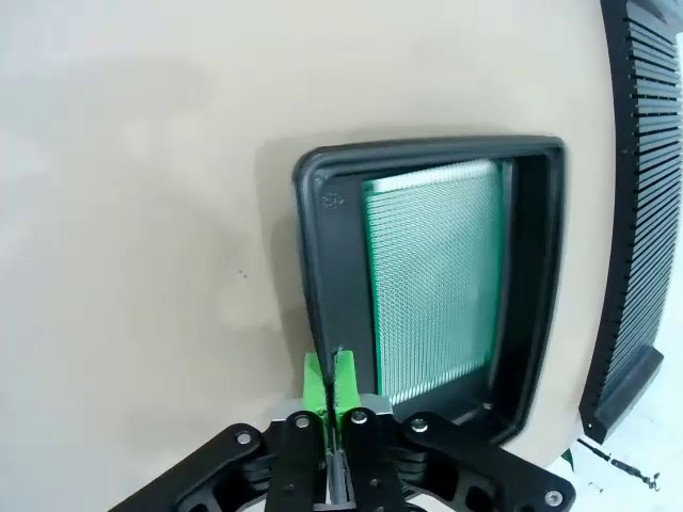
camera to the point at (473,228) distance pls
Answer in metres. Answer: ~0.180 m.
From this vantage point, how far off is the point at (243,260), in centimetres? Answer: ~13.7 cm.
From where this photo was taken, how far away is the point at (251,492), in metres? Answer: ~0.092 m.
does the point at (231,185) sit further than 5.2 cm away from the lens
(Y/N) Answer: Y.
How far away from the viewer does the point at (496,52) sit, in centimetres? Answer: ~16.5 cm.
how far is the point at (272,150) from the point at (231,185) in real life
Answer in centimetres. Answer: ~1.9 cm.
